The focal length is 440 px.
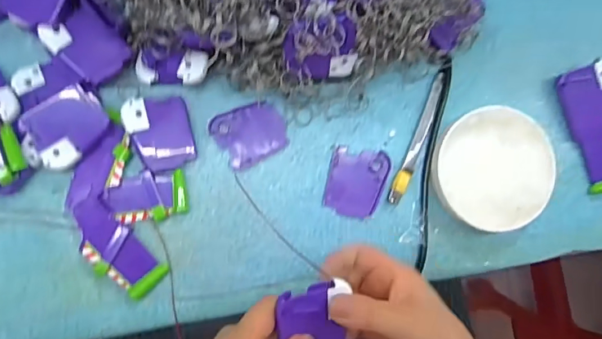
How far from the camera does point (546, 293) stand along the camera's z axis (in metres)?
1.015

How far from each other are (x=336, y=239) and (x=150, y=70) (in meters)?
0.217

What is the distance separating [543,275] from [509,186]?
772mm

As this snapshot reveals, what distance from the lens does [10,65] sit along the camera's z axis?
38.2 centimetres

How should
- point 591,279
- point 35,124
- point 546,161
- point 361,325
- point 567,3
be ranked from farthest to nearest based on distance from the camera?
point 591,279 > point 567,3 > point 546,161 > point 35,124 > point 361,325

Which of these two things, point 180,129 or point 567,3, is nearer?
point 180,129

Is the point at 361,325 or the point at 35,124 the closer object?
the point at 361,325

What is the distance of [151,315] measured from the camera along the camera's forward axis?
0.379m

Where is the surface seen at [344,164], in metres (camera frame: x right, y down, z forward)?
(0.040, -0.004, 0.403)

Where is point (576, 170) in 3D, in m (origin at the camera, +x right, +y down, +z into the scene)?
(0.263, 0.001, 0.424)

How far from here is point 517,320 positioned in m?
1.072

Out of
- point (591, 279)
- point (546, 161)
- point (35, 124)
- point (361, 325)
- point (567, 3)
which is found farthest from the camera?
point (591, 279)

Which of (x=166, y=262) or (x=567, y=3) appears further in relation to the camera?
(x=567, y=3)

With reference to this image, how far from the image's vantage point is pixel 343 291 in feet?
0.982

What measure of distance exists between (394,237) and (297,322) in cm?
14.3

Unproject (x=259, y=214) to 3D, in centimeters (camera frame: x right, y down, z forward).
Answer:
(-3.7, 4.0, 39.3)

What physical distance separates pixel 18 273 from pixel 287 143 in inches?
9.84

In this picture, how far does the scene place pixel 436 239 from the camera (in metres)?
0.401

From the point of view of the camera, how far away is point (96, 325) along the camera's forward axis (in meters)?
0.375

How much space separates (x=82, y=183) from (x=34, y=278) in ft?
0.290

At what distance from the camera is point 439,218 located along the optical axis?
403mm

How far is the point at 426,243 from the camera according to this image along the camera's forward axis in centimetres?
39.9

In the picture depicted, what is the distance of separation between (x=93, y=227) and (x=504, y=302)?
3.392 feet
